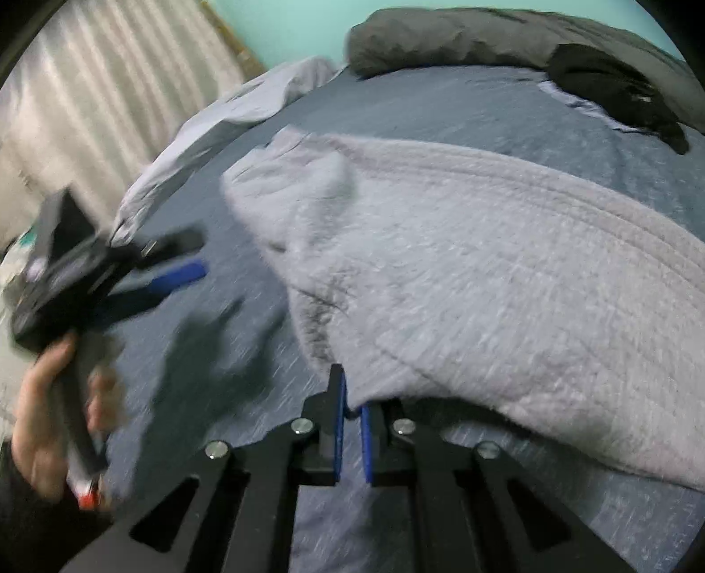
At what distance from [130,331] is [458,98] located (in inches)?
27.60

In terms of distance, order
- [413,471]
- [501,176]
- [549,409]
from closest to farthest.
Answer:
[413,471] < [549,409] < [501,176]

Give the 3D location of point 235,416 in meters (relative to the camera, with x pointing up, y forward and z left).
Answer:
(-0.103, 0.187, 0.095)

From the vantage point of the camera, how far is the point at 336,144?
0.304 m

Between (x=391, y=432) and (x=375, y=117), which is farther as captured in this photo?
(x=375, y=117)

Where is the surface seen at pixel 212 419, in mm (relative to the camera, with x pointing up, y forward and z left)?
(-112, 191, 120)

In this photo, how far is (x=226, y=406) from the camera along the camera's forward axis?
7.69 inches

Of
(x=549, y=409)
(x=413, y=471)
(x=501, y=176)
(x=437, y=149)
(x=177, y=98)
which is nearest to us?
(x=413, y=471)

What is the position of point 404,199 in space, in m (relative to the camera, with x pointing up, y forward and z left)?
(0.070, 0.211, -0.042)

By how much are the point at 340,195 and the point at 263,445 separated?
7.83 inches

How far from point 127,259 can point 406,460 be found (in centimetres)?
19.1

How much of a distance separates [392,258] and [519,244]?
0.279ft

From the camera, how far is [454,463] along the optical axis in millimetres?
58

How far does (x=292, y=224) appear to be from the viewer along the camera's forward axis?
210 mm

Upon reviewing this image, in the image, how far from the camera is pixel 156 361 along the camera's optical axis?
265mm

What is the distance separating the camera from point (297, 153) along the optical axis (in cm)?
31.5

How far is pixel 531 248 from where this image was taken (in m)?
0.146

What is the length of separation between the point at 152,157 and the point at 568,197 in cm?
141.4

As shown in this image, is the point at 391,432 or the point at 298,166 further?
the point at 298,166

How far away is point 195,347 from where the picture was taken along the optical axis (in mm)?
254

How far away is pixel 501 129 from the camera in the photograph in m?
0.284

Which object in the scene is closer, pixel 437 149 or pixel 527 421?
pixel 527 421

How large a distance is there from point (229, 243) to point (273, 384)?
228 millimetres
